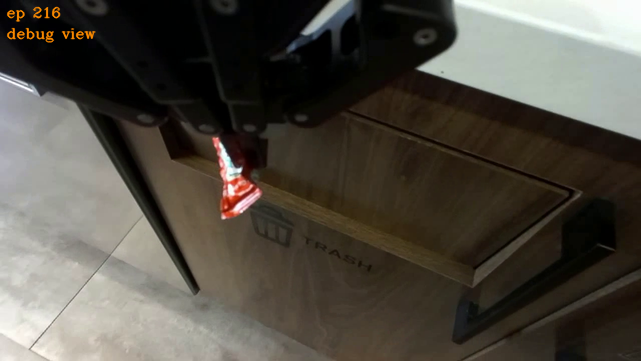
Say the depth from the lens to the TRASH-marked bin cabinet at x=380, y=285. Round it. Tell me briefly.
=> Roughly 0.42 m from the viewpoint.
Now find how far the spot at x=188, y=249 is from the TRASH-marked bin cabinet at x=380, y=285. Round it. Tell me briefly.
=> About 0.35 m apart.
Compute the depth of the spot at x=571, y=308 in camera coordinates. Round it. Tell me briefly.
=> Close to 0.30 m.
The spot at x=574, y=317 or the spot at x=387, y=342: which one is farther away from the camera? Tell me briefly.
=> The spot at x=387, y=342 is farther.
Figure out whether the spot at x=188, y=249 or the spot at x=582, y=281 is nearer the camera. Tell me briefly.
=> Pretty sure it's the spot at x=582, y=281.
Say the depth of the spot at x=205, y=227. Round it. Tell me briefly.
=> The camera is 0.52 m from the spot at x=205, y=227.
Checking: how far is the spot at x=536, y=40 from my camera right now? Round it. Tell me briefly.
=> It's 0.16 m away.
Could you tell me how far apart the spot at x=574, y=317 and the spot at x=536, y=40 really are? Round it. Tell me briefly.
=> That's roughly 0.27 m.
